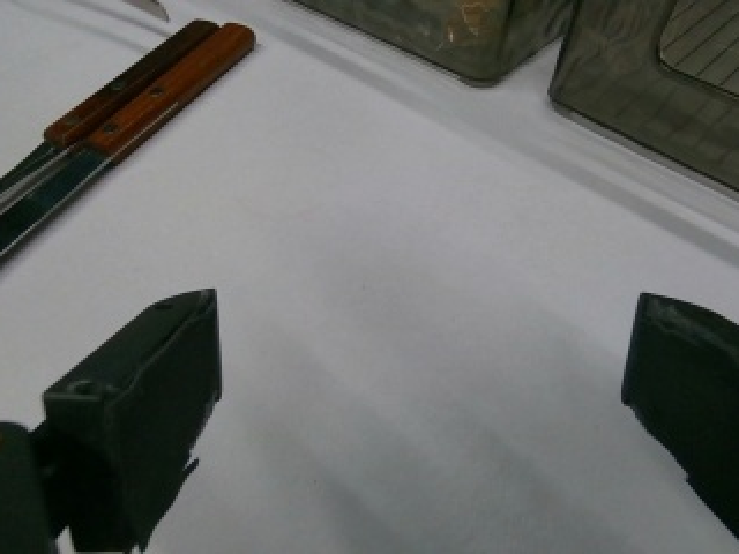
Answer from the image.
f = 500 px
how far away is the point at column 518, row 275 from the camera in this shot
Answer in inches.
6.2in.
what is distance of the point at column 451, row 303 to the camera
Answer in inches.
5.9in.
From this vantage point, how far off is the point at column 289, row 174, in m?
0.188m.
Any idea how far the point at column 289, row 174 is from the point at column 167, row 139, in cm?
5.7cm.
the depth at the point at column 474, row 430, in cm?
12.7cm.
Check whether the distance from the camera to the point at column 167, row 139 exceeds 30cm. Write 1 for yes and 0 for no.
0
